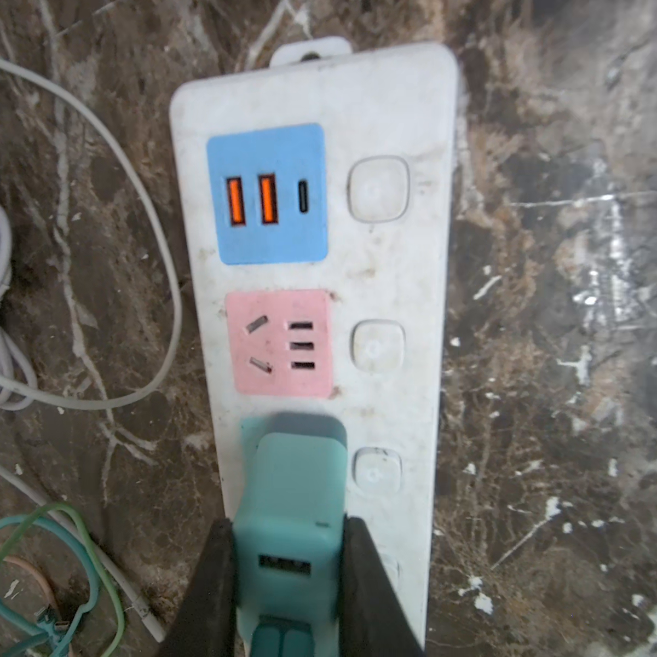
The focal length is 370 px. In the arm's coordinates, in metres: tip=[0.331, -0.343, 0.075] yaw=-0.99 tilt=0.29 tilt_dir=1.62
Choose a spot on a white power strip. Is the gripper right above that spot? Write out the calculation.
White power strip: pixel (315, 144)
Going straight down, the gripper lands at: (287, 535)
Error right in the picture ≈ 0.000 m
Error up in the picture ≈ 0.090 m
Picture right, in the arm's axes = (cos(yaw), sin(yaw)) = (cos(-0.99), sin(-0.99)) = (0.549, -0.836)
Picture up, in the arm's axes = (-sin(yaw), cos(yaw)) = (0.836, 0.549)
Move = error right × picture right + error up × picture up = 0.000 × (0.549, -0.836) + 0.090 × (0.836, 0.549) = (0.075, 0.049) m
New position = tip + move = (0.331, -0.343) + (0.075, 0.049) = (0.406, -0.294) m
Distance to move = √(0.075² + 0.049²) = 0.090 m
Lined up (within 0.02 m)? 0.090 ≥ 0.02, so no
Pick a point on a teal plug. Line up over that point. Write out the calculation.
Teal plug: pixel (275, 525)
Going straight down, the gripper lands at: (287, 535)
Error right in the picture ≈ 0.000 m
Error up in the picture ≈ 0.015 m
Picture right, in the arm's axes = (cos(yaw), sin(yaw)) = (cos(-0.99), sin(-0.99)) = (0.549, -0.836)
Picture up, in the arm's axes = (-sin(yaw), cos(yaw)) = (0.836, 0.549)
Move = error right × picture right + error up × picture up = 0.000 × (0.549, -0.836) + 0.015 × (0.836, 0.549) = (0.013, 0.008) m
New position = tip + move = (0.331, -0.343) + (0.013, 0.008) = (0.344, -0.335) m
Distance to move = √(0.013² + 0.008²) = 0.015 m
Lined up before moving (within 0.02 m)? 0.015 < 0.02, so yes
